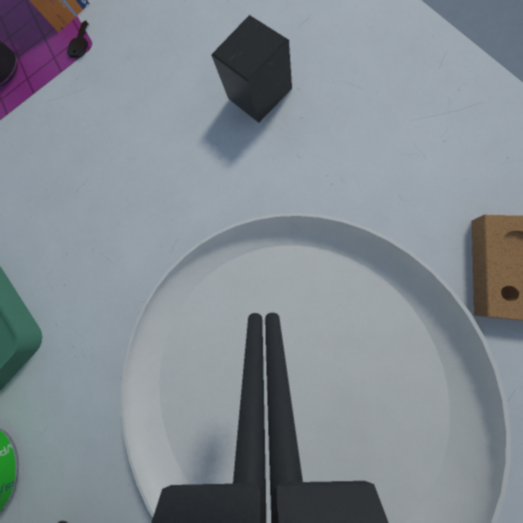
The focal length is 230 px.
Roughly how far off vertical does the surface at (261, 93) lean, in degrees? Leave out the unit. 0
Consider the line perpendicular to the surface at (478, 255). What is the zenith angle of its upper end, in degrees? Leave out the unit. 90
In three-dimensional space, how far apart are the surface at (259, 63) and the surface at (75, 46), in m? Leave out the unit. 0.253
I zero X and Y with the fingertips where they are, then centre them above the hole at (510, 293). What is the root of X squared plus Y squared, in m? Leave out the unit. 0.140
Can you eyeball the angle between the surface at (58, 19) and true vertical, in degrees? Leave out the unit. 26
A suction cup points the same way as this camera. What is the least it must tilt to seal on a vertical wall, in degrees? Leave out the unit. 76
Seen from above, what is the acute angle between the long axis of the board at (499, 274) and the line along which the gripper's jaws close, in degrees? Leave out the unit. 83
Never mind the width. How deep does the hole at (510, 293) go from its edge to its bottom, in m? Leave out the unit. 0.009
